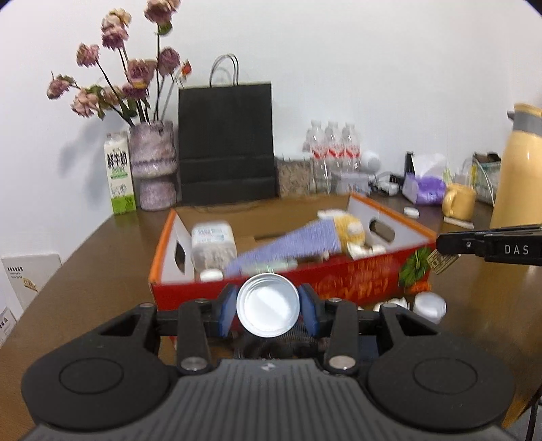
Operator: Which is the closer of the two, point (276, 106) or point (139, 216)?
Robot: Point (139, 216)
Operator: How far away does point (218, 417) sit from the point where this was shot?
Robot: 1.6 inches
Operator: Which is nearer to us in this shot, point (188, 103) or point (135, 72)?
Robot: Point (135, 72)
Operator: Work out how far point (259, 229) is from the camera's viewpoint.
Robot: 17.5 inches
Operator: What's the distance to point (109, 247) from the camera position?
Robot: 16.7 inches
Operator: Judging from the image, how far is point (135, 72) from point (188, 103)?
Robot: 7.0 inches
Operator: Can you estimate how far point (259, 229) is from point (218, 417)?
Robot: 16.0 inches
Operator: Measure point (109, 247) to point (276, 106), straight line.
Robot: 24.0 inches
